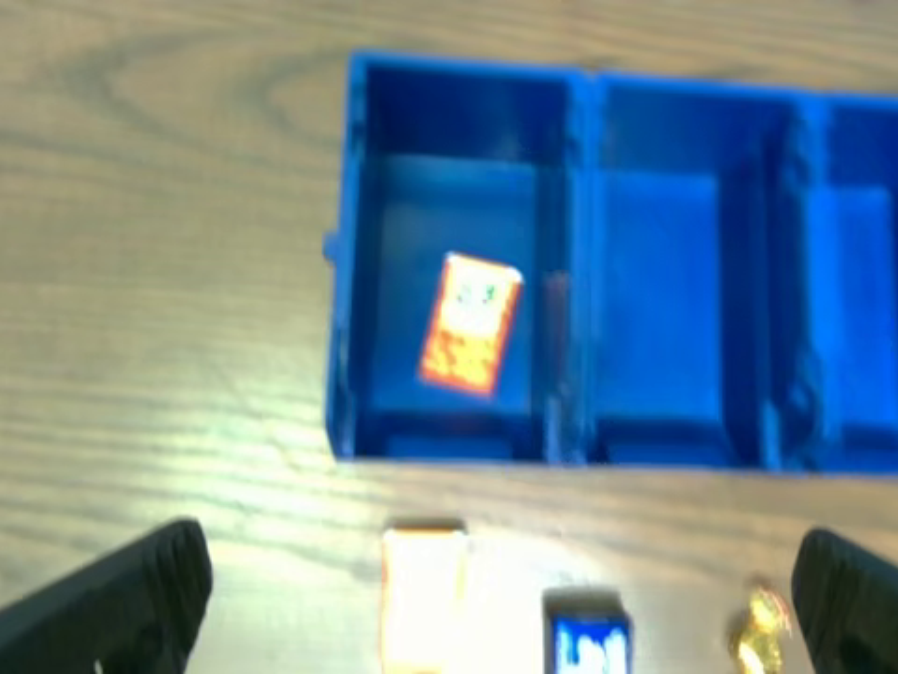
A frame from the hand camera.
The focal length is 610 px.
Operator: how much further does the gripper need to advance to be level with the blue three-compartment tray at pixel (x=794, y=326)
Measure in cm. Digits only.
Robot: 17.0
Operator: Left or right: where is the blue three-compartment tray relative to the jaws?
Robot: right
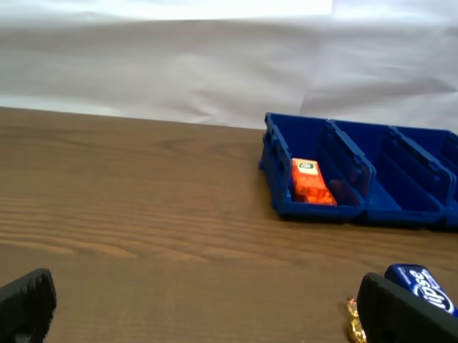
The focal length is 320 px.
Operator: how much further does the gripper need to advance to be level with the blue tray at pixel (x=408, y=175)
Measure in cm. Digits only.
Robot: 33.2
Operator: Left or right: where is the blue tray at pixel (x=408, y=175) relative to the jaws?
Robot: right
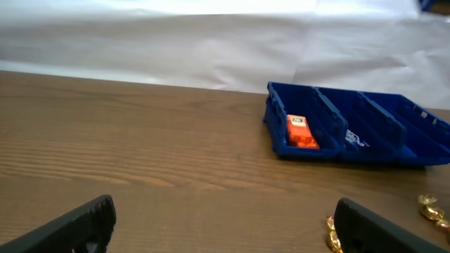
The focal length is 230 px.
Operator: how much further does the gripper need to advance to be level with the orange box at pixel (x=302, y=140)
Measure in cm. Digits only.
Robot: 27.7
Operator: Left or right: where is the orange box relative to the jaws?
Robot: right
